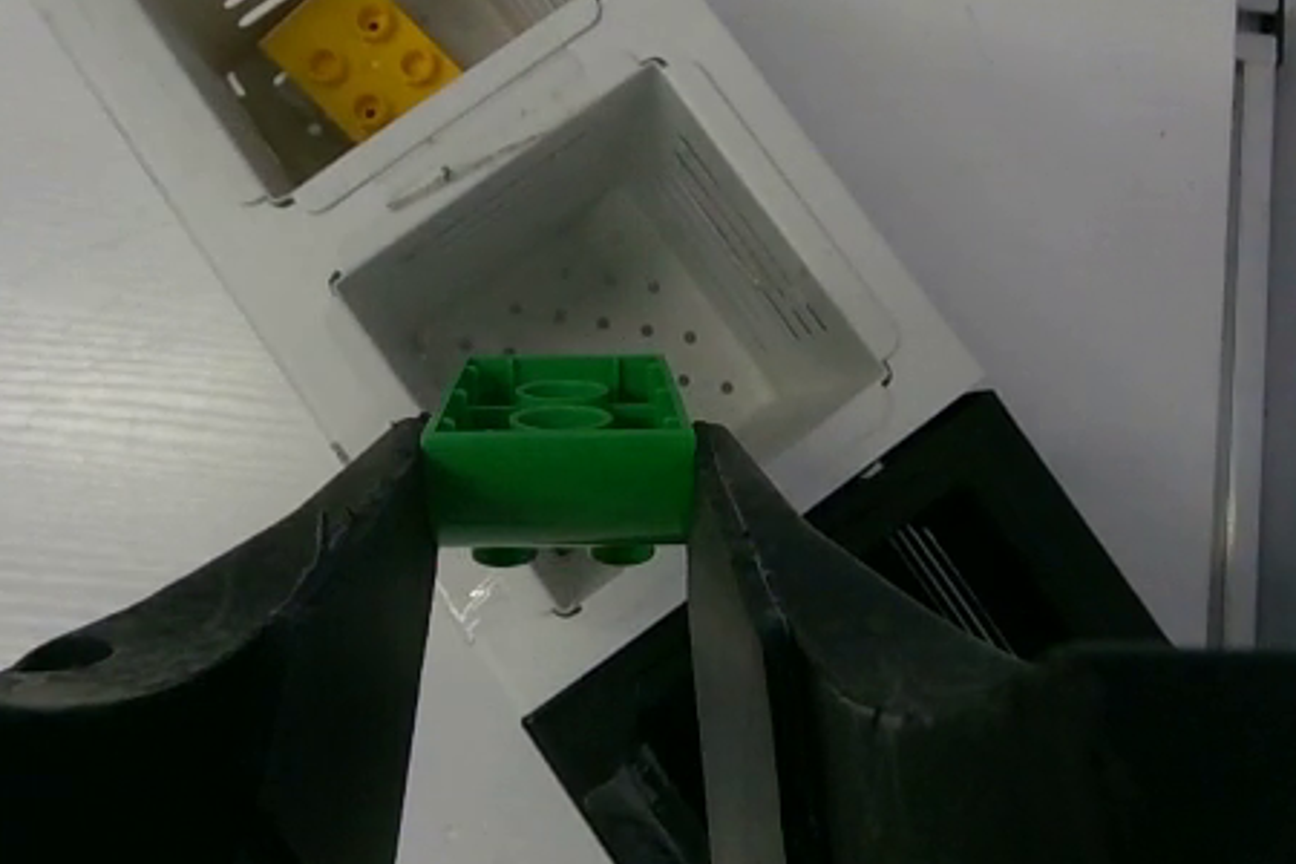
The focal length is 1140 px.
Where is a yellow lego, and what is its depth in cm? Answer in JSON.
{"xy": [364, 61], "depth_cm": 28.2}
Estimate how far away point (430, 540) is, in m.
0.135
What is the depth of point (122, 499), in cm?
32.7
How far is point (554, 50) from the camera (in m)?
0.215
